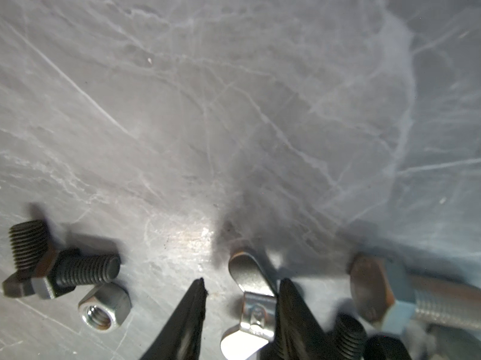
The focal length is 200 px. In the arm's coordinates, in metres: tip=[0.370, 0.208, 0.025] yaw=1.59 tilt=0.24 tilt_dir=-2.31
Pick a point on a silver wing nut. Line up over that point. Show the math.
Silver wing nut: at (251, 307)
Spot straight below the gripper: (239, 290)
Error right in the picture: about 0.006 m
Error up in the picture: about -0.004 m
Picture right, in the arm's axes = (cos(yaw), sin(yaw)) = (cos(1.59), sin(1.59)) = (-0.019, 1.000)
Picture up, in the arm's axes = (-sin(yaw), cos(yaw)) = (-1.000, -0.019)
Move = error right * picture right + error up * picture up = 0.006 * (-0.019, 1.000) + (-0.004) * (-1.000, -0.019) = (0.004, 0.006) m
Goal = tip + move = (0.370, 0.208) + (0.004, 0.006) = (0.374, 0.214) m
Length of the move = sqrt(0.004^2 + 0.006^2) = 0.007 m
Lined up to begin with (within 0.02 m)? 0.007 < 0.02, so yes
